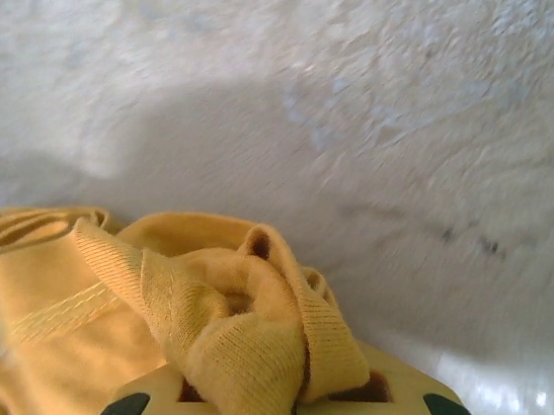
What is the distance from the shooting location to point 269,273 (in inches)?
3.39

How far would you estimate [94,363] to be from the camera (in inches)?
5.04

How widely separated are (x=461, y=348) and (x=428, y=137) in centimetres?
5.0

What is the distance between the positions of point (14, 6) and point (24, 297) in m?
0.107

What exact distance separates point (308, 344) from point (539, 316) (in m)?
0.051

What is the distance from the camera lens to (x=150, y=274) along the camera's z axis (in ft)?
0.299

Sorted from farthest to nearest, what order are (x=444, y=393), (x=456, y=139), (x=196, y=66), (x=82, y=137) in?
(x=82, y=137), (x=196, y=66), (x=456, y=139), (x=444, y=393)

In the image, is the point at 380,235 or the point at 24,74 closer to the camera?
the point at 380,235

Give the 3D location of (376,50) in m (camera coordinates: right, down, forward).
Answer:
(0.022, -0.035, 0.088)

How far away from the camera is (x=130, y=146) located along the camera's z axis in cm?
13.4

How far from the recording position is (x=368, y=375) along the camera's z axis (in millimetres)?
71

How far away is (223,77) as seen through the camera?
0.110 m

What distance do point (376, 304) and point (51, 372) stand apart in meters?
0.104

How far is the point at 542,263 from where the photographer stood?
81 mm

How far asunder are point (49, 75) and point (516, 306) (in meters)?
0.166

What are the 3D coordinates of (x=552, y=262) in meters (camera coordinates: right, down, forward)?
(0.056, 0.011, 0.080)

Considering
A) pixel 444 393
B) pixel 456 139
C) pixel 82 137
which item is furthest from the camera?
pixel 82 137

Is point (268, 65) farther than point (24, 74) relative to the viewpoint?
No

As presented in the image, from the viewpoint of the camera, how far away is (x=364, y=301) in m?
0.103

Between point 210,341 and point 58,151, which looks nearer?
point 210,341

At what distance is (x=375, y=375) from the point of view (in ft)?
0.233

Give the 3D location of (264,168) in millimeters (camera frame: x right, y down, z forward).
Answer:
(-3, -11, 109)

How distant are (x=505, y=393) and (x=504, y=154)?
5.5 cm
